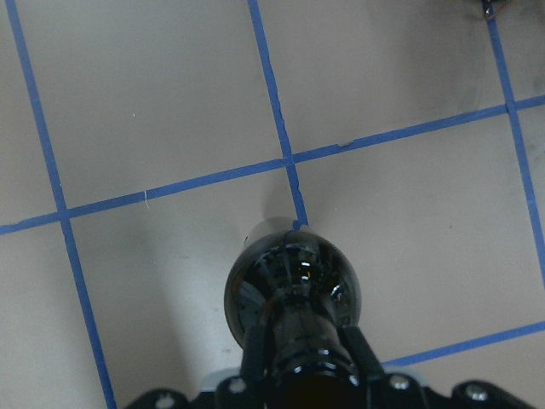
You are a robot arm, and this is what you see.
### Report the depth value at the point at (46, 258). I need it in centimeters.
40.7

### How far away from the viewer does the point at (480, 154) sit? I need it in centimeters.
41.7

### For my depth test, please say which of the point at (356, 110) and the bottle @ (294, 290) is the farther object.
point at (356, 110)

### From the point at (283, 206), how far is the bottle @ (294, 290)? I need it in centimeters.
23.6

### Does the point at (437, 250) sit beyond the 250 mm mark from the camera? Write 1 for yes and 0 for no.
1

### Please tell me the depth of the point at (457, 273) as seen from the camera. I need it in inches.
16.5

